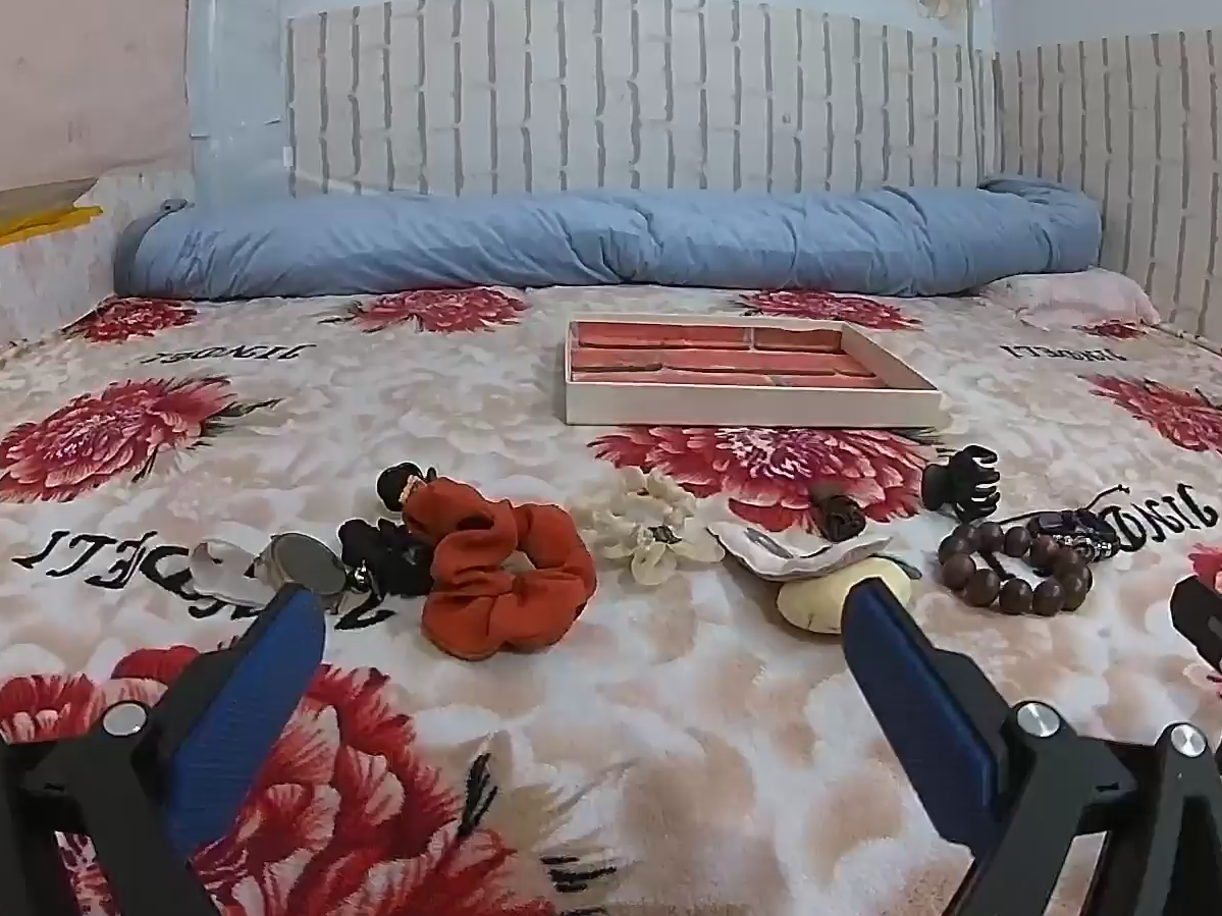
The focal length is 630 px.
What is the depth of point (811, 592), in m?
0.257
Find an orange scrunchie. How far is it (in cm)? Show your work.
Position in the image: (480, 606)
Opposite edges: (492, 502), (516, 650)
Apparent span = sqrt((516 - 492)^2 + (650 - 502)^2) = 150 px
Physical span ≈ 6.3 cm
Distance from the camera = focal length * physical span / apparent span = 630 * 6.3 / 150 = 26.5 cm
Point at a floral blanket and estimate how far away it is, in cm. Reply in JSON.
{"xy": [650, 850], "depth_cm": 16.2}
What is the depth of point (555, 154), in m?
1.354
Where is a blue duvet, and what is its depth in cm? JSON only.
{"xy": [877, 243], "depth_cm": 101.1}
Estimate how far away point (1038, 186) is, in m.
1.061
